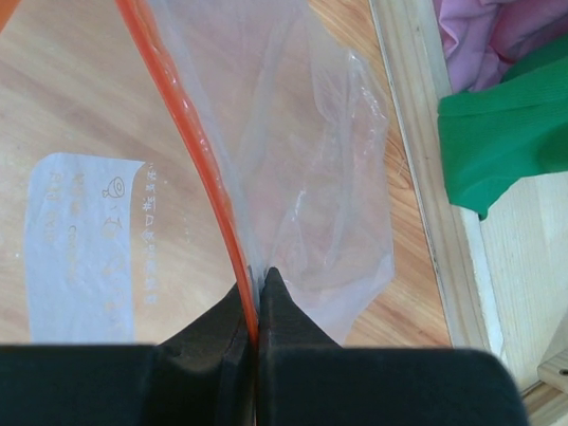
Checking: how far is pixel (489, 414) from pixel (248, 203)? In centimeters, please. Approximately 26.9 centimeters.
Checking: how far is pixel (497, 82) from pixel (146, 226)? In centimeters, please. Approximately 31.9 centimeters.
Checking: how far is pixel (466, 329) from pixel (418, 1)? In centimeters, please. Approximately 27.9 centimeters.
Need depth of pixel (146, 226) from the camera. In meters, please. About 0.296 meters.
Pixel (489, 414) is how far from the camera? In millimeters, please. The camera is 30 millimeters from pixel (489, 414).
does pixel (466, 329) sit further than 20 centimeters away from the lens Yes
